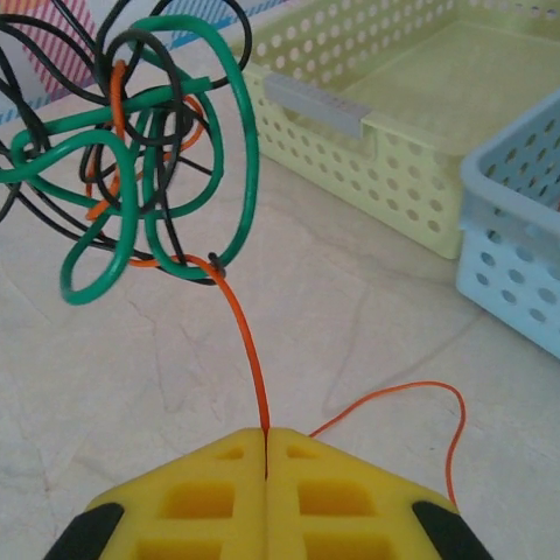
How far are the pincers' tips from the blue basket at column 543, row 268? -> 15.2 centimetres
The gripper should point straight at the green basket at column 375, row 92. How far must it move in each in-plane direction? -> right by 9.7 centimetres and up by 4.5 centimetres
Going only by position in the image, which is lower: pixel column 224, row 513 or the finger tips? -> pixel column 224, row 513
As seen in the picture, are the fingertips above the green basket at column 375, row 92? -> no
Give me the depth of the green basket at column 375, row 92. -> 39.5 centimetres
